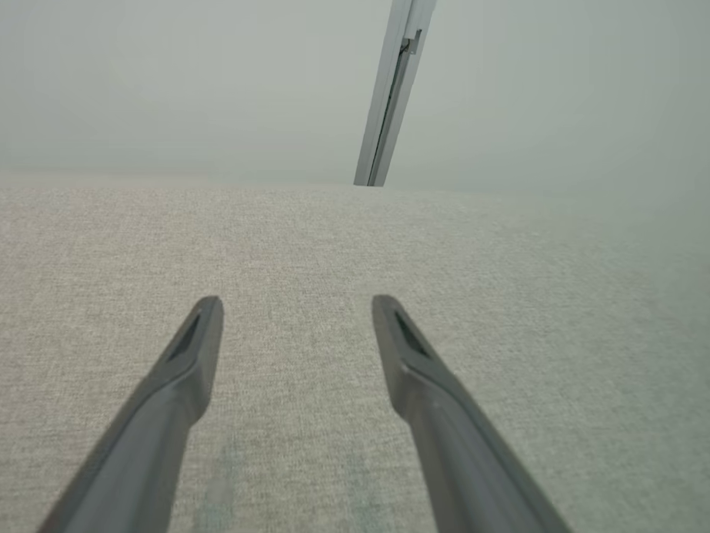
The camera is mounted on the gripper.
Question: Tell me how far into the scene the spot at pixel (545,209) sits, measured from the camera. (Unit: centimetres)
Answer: 41.2cm from the camera.

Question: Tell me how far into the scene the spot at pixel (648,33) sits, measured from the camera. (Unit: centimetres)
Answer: Depth: 67.6cm.

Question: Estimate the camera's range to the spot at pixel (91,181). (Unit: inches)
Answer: 12.4in.

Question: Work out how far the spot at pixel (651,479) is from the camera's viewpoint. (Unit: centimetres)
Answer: It's about 17.5cm away.

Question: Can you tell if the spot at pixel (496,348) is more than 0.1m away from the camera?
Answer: yes

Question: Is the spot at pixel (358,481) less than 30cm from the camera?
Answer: yes

